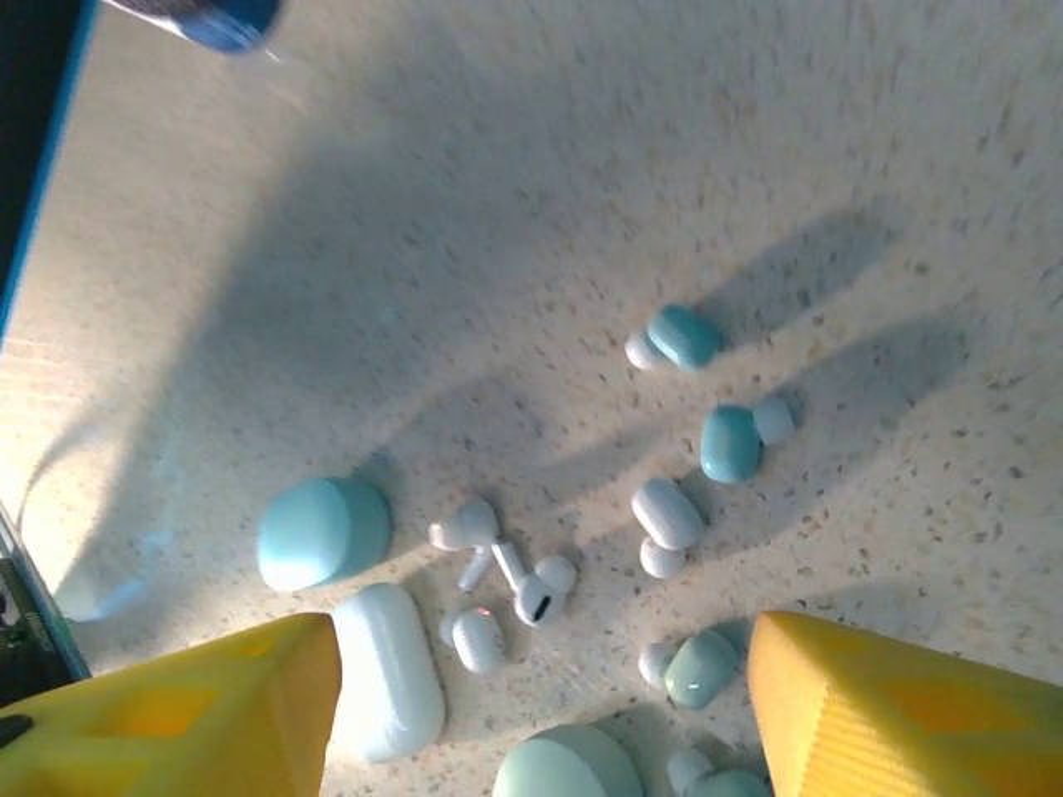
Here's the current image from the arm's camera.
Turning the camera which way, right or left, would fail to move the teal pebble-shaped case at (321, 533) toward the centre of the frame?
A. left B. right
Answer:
B.
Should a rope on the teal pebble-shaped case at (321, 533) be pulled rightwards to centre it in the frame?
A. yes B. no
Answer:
A.
